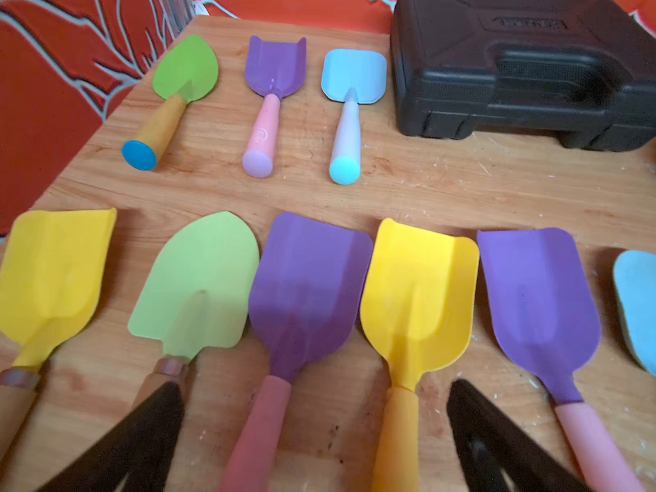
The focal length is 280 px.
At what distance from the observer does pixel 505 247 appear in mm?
200

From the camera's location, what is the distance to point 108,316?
7.14 inches

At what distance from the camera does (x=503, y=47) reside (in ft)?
0.802

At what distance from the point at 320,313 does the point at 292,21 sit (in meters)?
0.409

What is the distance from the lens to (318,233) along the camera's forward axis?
7.83 inches

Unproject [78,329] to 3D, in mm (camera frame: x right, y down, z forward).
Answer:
(-161, 50, 170)

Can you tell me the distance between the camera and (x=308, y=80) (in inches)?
12.81

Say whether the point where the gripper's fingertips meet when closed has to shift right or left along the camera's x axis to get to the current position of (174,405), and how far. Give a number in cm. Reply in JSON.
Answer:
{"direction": "left", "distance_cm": 4.8}

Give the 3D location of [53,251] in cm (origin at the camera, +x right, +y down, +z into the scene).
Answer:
(-19.7, 0.4, 18.6)

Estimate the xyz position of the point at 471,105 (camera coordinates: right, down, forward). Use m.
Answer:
(0.122, -0.113, 0.241)

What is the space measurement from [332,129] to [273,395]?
233mm

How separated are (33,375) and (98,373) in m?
0.032

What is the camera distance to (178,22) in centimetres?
39.4

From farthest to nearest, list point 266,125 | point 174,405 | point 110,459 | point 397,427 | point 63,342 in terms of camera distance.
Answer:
point 266,125
point 63,342
point 397,427
point 174,405
point 110,459

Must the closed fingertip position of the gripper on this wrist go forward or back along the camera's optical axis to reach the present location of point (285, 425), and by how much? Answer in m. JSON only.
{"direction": "forward", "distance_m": 0.060}

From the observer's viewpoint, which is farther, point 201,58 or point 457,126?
point 201,58

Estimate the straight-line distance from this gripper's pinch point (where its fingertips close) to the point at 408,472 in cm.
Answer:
7.7

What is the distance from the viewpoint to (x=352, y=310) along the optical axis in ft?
0.574

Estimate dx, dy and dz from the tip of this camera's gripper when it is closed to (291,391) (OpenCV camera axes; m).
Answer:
(-0.017, 0.033, 0.068)

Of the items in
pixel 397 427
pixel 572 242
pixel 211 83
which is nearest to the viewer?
pixel 397 427

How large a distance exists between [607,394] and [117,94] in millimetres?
533

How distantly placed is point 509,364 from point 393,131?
0.692 feet

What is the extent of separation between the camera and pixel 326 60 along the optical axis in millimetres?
320

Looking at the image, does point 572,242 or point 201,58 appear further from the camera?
point 201,58

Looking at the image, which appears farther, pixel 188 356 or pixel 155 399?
pixel 188 356

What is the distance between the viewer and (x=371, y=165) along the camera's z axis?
0.259 m

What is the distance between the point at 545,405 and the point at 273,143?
25.3 centimetres
